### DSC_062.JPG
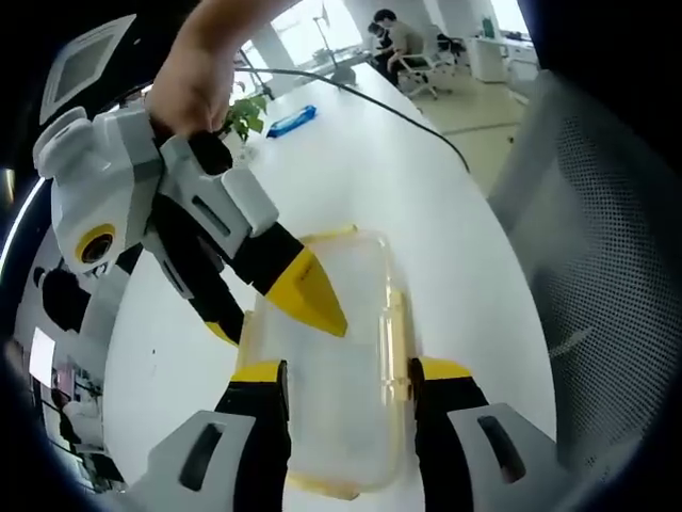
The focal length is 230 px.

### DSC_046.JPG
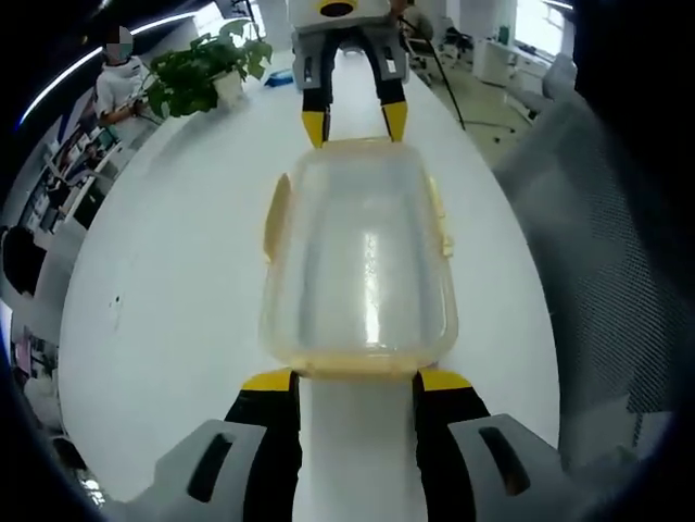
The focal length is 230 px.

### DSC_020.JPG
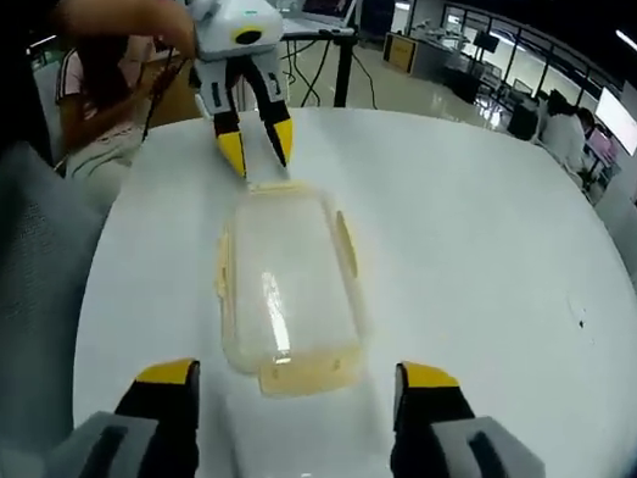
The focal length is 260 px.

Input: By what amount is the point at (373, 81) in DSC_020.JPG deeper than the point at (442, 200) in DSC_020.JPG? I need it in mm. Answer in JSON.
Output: {"result_mm": 2595}
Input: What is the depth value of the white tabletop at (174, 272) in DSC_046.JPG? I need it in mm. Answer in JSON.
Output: {"result_mm": 231}
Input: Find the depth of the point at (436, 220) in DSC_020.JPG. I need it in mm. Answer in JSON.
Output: {"result_mm": 279}
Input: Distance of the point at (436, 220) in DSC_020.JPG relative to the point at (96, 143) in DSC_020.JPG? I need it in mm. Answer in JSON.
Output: {"result_mm": 891}
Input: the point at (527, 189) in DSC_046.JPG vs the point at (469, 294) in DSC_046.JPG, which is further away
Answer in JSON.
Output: {"result": "point at (527, 189) in DSC_046.JPG"}
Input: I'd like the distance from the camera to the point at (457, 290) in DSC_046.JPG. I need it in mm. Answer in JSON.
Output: {"result_mm": 187}
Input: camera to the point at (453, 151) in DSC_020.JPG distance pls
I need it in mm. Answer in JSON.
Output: {"result_mm": 404}
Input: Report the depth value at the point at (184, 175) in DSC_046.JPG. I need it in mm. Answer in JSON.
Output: {"result_mm": 344}
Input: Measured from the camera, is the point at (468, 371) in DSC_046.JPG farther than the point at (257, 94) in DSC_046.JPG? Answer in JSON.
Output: {"result": false}
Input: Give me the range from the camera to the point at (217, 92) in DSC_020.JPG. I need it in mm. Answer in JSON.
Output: {"result_mm": 206}
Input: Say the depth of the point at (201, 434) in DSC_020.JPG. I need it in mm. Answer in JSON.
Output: {"result_mm": 123}
